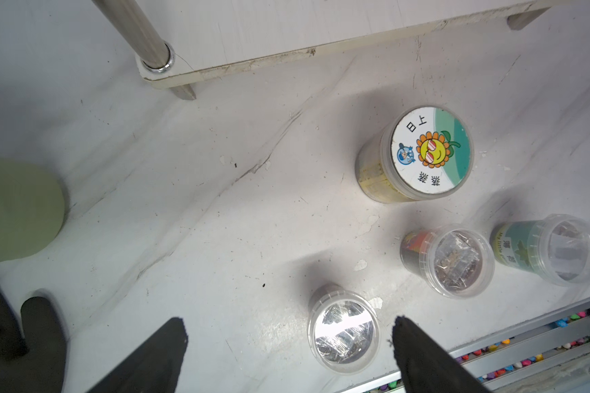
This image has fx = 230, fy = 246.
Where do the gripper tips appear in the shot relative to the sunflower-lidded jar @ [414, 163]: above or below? In the shot, the gripper tips are below the sunflower-lidded jar @ [414, 163].
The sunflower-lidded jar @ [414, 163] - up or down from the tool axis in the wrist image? It has to go up to point at the sunflower-lidded jar @ [414, 163].
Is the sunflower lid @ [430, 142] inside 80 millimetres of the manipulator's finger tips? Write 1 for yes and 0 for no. 0
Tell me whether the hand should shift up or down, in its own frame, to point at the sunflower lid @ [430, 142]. To aim directly at the sunflower lid @ [430, 142], the end effector must shift, in its own frame, up.
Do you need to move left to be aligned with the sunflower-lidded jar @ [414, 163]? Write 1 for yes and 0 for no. 0
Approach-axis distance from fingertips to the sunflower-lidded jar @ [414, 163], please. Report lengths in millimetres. Around 135 millimetres to go.
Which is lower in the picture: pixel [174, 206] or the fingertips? The fingertips are lower in the picture.
